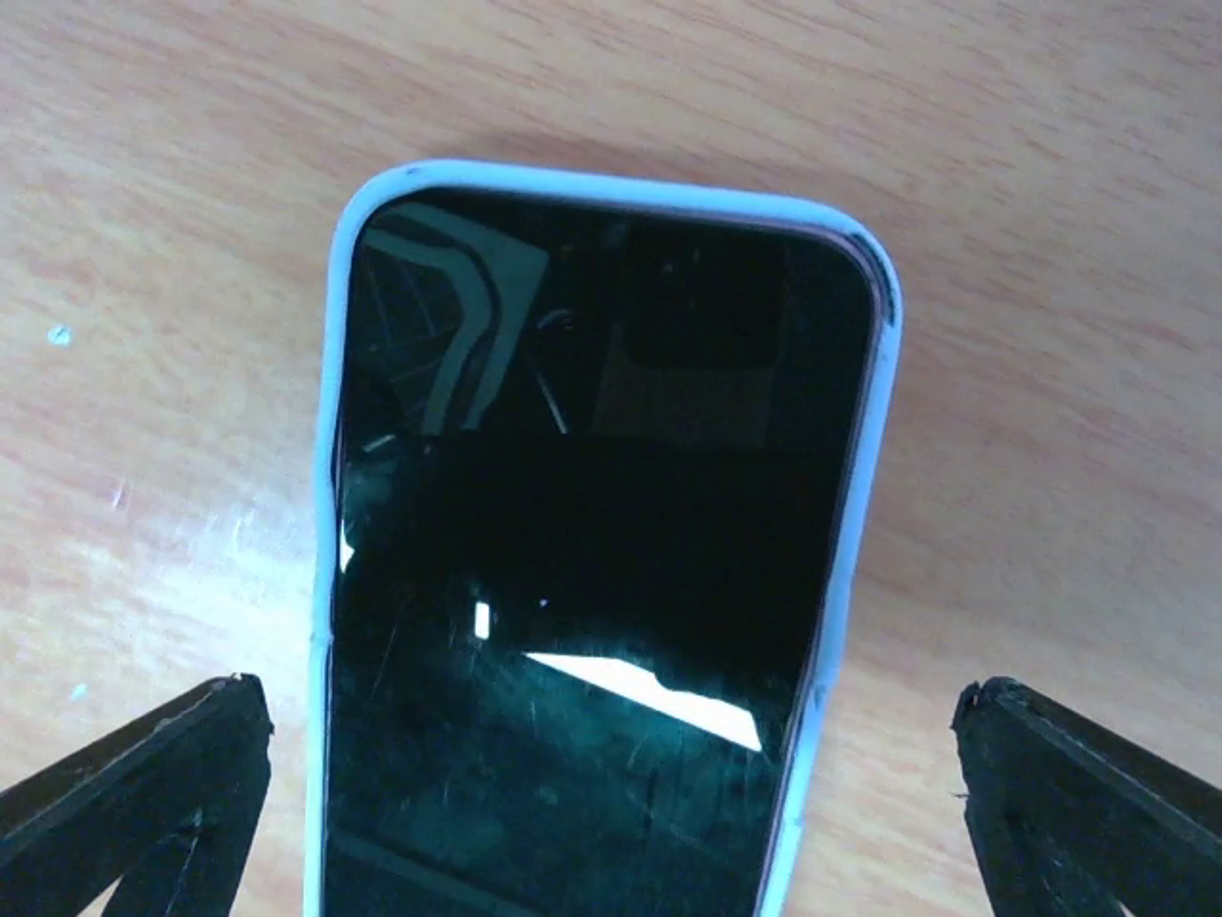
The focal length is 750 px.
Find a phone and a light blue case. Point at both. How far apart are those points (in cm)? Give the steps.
Phone: at (608, 390), depth ~ 10.3 cm
Light blue case: at (722, 205), depth ~ 10.0 cm
Difference across the image ~ 2.9 cm
Depth difference = 10.3 - 10.0 = 0.3 cm
Distance = sqrt(difference across the image**2 + depth difference**2) = sqrt(2.9**2 + 0.3**2) = 2.9 cm
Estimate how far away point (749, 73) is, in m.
0.102
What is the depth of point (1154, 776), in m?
0.069
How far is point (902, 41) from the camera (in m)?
0.100
